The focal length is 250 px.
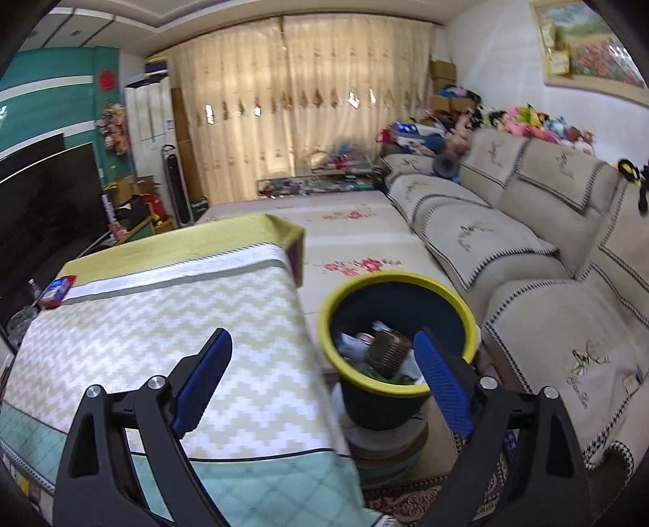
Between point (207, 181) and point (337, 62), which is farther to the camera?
point (207, 181)

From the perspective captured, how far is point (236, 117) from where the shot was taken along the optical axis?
2319 millimetres

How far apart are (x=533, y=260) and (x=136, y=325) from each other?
1.22 meters

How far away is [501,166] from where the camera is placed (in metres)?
1.28

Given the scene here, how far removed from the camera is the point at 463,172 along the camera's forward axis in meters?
1.70

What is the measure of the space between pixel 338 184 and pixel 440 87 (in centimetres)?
164.6

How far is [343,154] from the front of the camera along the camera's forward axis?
8.574 ft

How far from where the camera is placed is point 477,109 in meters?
1.58

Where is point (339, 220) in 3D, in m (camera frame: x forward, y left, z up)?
(1.828, -0.120, 0.332)

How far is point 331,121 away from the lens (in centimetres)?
243.8

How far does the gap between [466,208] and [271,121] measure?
226.9 cm

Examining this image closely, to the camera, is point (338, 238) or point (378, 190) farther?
point (378, 190)

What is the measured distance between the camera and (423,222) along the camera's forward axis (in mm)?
1367

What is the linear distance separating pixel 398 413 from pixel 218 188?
2.99m

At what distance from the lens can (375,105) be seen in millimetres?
2294

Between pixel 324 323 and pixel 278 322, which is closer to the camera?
pixel 278 322

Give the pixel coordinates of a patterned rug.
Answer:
(410, 501)

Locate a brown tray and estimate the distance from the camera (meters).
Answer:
[387,353], 0.324 meters

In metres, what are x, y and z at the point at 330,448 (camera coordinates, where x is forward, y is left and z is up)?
(0.161, -0.006, -0.147)
